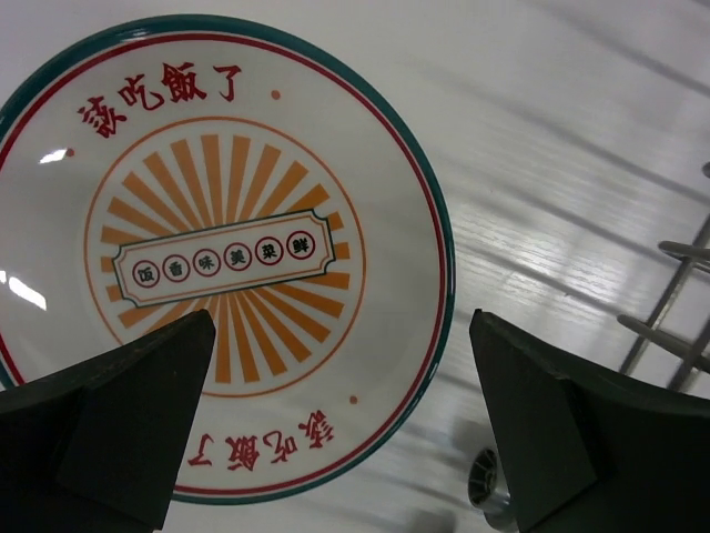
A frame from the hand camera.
* **real distance the plate at [212, 255] to the rack caster at [488, 489]:** 15.9 cm
* **measured depth of the rack caster at [488, 489]:** 19.0 cm
* **pixel [577, 58] distance from lens:** 17.9 cm
* **pixel [693, 360] depth value:** 18.3 cm
* **the plate at [212, 255] z-depth:** 19.0 cm
* **depth reading for pixel [350, 279]:** 19.0 cm
* **measured depth of pixel [498, 159]:** 18.6 cm
* **pixel [19, 271] / pixel [498, 159] distance:** 21.4 cm
